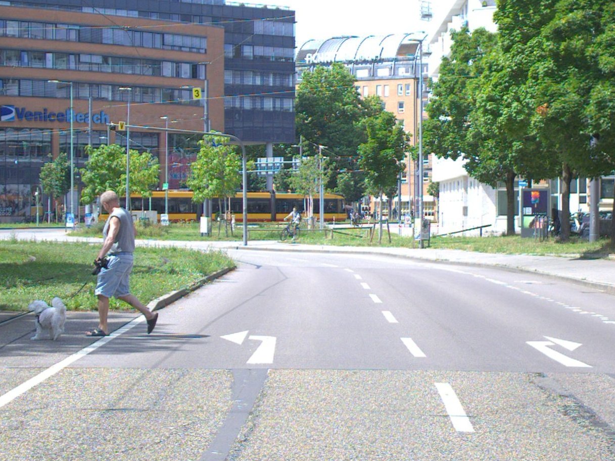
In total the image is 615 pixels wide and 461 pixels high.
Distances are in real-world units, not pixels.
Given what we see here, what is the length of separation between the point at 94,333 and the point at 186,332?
1118 millimetres

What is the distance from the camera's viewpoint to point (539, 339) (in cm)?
2118

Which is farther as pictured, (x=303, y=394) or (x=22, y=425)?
(x=303, y=394)

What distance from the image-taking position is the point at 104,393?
1411 centimetres

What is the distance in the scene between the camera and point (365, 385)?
14.8 metres

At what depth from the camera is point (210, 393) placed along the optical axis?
46.4 feet

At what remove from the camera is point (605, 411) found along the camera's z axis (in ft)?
43.9

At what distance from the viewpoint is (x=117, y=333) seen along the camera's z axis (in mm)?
19686

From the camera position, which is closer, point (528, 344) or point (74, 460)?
point (74, 460)

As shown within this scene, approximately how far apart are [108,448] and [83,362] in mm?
5487

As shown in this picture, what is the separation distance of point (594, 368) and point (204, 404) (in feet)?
16.4

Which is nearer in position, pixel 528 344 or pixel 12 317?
pixel 528 344

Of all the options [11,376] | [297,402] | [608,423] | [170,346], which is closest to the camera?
[608,423]

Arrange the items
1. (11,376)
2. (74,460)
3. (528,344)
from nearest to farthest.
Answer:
(74,460) → (11,376) → (528,344)

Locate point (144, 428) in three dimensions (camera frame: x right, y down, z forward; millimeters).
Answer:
(-1126, 1366, 12001)

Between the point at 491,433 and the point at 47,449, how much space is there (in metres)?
3.07

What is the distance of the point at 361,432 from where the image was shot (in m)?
11.9

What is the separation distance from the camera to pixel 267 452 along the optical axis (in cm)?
1092

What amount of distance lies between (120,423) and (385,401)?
2.46m

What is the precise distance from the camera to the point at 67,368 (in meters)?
16.0

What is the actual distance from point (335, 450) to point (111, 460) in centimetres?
150

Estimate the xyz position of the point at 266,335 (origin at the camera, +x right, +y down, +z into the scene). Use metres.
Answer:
(-0.49, 1.25, 20.88)

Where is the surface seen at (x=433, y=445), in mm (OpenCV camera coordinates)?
(826, 1404, 11360)
